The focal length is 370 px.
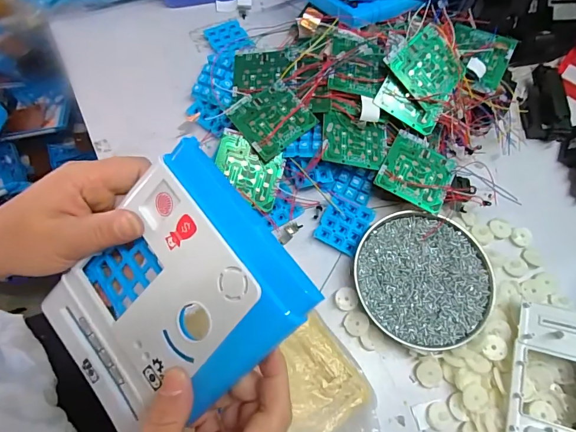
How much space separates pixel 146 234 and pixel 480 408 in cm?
32.2

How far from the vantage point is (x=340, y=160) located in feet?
1.268

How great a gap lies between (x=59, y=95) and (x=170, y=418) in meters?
0.798

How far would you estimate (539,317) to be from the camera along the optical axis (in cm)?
35.4

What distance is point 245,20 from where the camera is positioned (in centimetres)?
52.8

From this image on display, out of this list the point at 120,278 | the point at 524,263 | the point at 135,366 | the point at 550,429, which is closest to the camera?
the point at 135,366

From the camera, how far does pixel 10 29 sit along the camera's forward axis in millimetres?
799

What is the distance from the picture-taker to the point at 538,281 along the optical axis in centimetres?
39.2

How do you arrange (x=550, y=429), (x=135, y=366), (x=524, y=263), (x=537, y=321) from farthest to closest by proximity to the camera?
(x=524, y=263), (x=537, y=321), (x=550, y=429), (x=135, y=366)

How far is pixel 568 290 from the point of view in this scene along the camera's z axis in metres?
0.389

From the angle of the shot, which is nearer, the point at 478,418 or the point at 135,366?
the point at 135,366

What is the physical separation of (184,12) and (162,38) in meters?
0.054

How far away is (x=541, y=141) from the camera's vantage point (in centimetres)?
46.3

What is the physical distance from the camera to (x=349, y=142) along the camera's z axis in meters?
0.397

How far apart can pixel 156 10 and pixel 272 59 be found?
22.5 centimetres

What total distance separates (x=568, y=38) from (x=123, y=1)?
0.607 m

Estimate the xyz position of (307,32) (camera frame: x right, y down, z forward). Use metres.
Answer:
(0.022, -0.215, 0.437)

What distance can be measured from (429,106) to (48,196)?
36.2 cm

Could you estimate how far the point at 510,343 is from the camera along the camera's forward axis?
1.145ft

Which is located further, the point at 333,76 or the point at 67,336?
the point at 333,76

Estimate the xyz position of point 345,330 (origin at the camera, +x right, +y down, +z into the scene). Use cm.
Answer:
(5.7, 11.3, 36.8)

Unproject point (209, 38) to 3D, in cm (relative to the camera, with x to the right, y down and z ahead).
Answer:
(-10.6, -23.9, 50.2)

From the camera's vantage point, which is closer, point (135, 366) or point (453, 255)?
point (135, 366)
